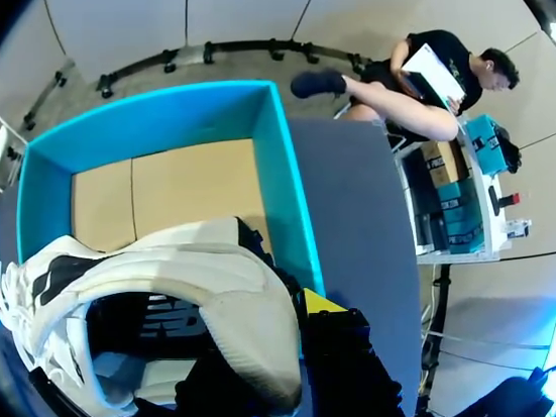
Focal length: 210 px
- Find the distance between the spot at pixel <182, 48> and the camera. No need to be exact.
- Roughly 111 cm
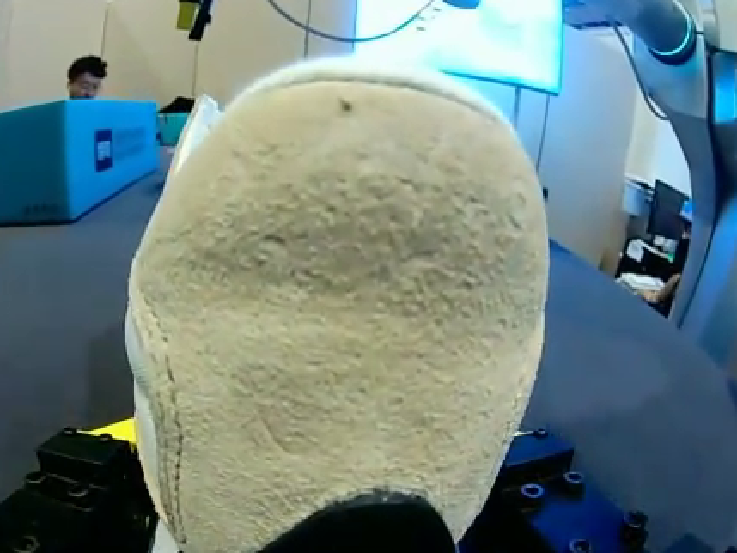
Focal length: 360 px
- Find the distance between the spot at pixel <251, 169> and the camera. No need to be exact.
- Roughly 4 cm
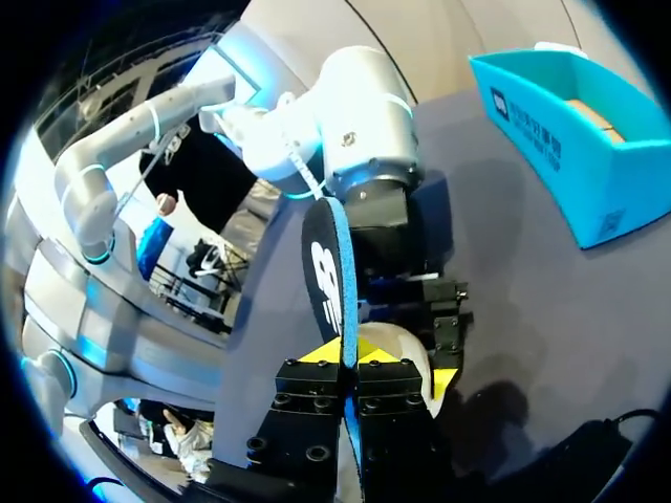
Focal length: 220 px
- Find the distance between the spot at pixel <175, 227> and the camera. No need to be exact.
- Roughly 205 cm
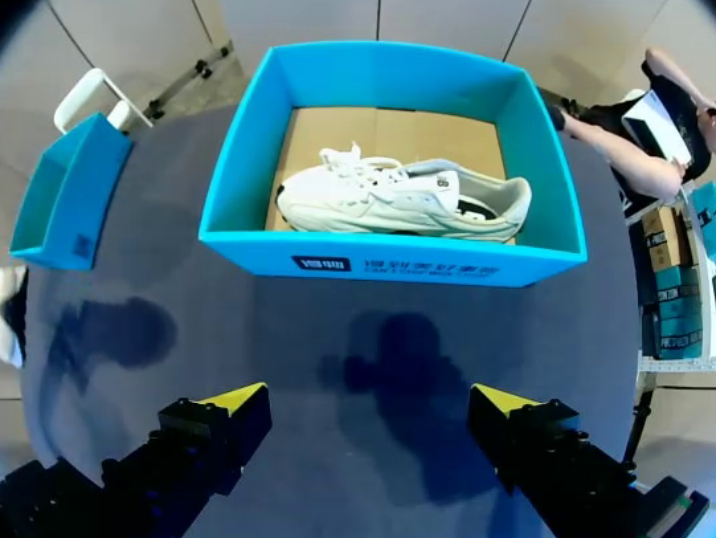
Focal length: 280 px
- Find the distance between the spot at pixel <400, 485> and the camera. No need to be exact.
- Roughly 28 cm
